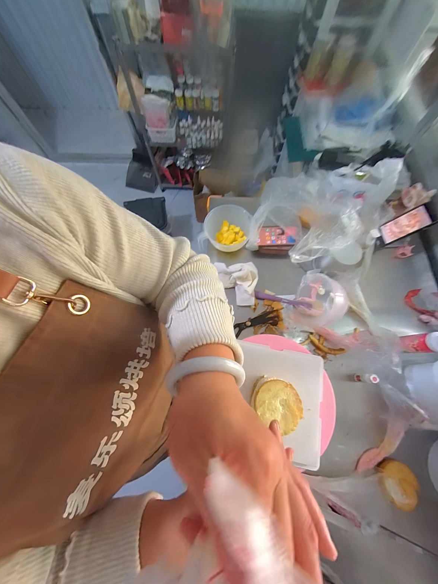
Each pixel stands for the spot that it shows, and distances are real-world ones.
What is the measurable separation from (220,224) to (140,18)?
1.101 meters

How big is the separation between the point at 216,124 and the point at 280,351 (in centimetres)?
146.3

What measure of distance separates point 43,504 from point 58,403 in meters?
0.083

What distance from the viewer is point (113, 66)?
1332mm

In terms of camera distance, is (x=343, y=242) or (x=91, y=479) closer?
(x=91, y=479)

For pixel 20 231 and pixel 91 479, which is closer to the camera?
pixel 20 231

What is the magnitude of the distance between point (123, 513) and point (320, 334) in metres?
0.595

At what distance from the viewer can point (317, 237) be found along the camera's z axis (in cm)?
56.1

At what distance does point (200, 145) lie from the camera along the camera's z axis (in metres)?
1.457

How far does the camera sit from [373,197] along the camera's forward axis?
0.706m

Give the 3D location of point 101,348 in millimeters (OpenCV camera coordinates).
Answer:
(-134, 65, 239)

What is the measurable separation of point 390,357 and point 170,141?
1675 millimetres

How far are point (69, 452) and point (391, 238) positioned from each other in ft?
3.085

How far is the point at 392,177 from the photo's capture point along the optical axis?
2.126 feet

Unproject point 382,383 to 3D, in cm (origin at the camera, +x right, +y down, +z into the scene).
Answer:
(43.3, 24.3, 54.0)

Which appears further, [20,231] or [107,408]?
[107,408]

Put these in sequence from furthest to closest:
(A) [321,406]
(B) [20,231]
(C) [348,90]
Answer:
(C) [348,90], (A) [321,406], (B) [20,231]

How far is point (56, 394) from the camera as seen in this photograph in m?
0.205

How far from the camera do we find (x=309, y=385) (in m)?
0.458

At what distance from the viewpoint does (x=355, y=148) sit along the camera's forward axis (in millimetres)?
914

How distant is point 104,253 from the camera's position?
23.5 centimetres

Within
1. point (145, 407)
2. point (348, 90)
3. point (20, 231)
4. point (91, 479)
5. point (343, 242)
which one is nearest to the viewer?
point (20, 231)

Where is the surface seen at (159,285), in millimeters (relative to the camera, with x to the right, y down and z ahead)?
(-80, -7, 288)
